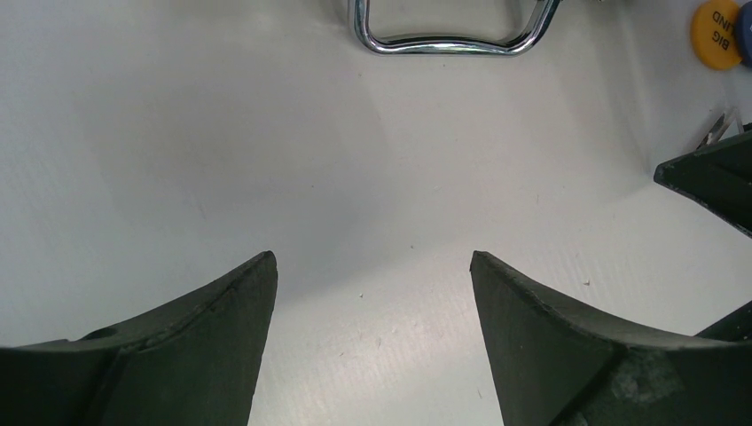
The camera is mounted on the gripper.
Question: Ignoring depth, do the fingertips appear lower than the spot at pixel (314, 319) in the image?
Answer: No.

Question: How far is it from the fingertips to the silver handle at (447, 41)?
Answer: It's 13.6 cm.

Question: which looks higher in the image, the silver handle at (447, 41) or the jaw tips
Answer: In the image, the silver handle at (447, 41) appears higher than the jaw tips.

